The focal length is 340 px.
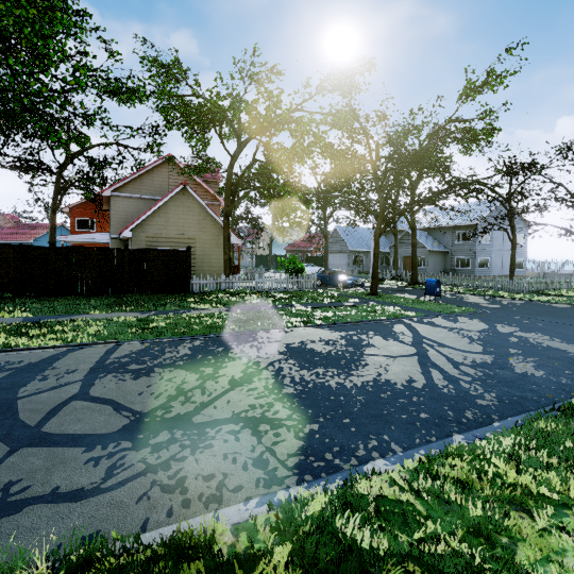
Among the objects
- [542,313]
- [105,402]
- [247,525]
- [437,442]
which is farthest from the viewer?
[542,313]

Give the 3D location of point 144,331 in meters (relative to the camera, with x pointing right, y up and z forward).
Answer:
(-4.26, -1.29, 10.03)

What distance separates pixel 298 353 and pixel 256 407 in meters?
3.10

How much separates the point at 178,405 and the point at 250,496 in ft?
7.48

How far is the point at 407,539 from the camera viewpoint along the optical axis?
9.72 ft

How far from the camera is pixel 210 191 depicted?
26272 millimetres

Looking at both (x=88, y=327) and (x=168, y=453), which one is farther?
(x=88, y=327)

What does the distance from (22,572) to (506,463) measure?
465cm

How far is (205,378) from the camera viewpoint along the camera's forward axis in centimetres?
642

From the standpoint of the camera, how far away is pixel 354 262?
151 ft

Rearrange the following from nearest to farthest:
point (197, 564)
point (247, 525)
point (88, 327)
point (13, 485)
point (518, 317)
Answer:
point (197, 564) → point (247, 525) → point (13, 485) → point (88, 327) → point (518, 317)

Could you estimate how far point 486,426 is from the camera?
5.09m

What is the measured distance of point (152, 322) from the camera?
10994 mm

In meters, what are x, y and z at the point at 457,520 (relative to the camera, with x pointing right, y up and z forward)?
(1.50, -2.04, 3.20)

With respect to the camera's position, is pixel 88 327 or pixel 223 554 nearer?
pixel 223 554

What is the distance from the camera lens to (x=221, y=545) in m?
2.85

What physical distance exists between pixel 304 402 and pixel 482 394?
317cm

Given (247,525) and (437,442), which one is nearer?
(247,525)

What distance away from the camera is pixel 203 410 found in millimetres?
5149

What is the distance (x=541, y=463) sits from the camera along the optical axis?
4.05 meters

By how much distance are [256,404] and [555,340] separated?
9.90 metres

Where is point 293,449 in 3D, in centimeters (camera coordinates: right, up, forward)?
(7, -195, 426)

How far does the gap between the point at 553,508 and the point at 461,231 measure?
4181cm
